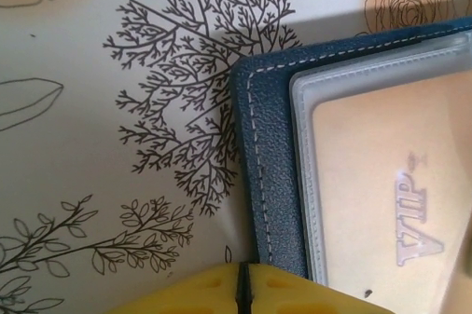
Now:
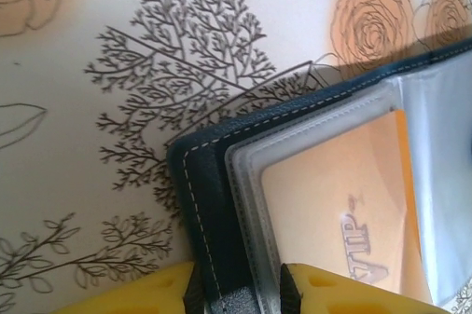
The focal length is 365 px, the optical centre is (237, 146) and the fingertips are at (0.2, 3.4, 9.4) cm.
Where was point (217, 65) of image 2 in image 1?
[243, 42]
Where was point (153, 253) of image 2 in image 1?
[173, 240]
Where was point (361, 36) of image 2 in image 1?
[397, 14]
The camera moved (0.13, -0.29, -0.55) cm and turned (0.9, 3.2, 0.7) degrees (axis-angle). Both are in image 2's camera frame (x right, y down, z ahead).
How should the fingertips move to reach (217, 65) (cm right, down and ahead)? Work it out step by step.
In image 1: (243, 42)
Lens distortion: small
With the camera's turn undone = (243, 42) rotated by (-0.9, -3.2, -0.7) degrees = (221, 48)
Shift in y = 48 - 65 = -17 px
Pixels from centre = 48 - 146 = -98 px
Depth = (focal length × move down - pixels from centre × move ahead) / shift = (365 × (-0.29) - (-98) × (-0.55)) / (-17) = (-105.85 - 53.9) / (-17) = -159.75 / (-17) = 9.4 cm
Right of the camera = (x - centre x) × depth / focal length = (217 - 237) × 9.4 / 365 = -0.5 cm
Down from the camera = (y - centre y) × depth / focal length = (65 - 146) × 9.4 / 365 = -2.1 cm
From the fingertips = (right, down, depth) - fingertips = (-0.5, -2.1, 9.4) - (0.2, 3.4, 9.4) = (-0.7, -5.5, 0.0) cm
Would closing now pinch that exact spot? no
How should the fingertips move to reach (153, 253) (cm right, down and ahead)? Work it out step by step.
In image 1: (173, 240)
Lens distortion: small
With the camera's turn undone = (173, 240) rotated by (-0.9, -3.2, -0.7) degrees = (153, 248)
Shift in y = 248 - 253 = -5 px, too small to triangulate
Estimated depth ≈ 8.9 cm
Right of the camera = (x - centre x) × depth / focal length = (153 - 237) × 8.9 / 365 = -2.0 cm
Down from the camera = (y - centre y) × depth / focal length = (253 - 146) × 8.9 / 365 = 2.6 cm
From the fingertips = (right, down, depth) - fingertips = (-2.0, 2.6, 8.9) - (0.2, 3.4, 9.4) = (-2.2, -0.8, -0.5) cm
Would closing now pinch that exact spot? maybe
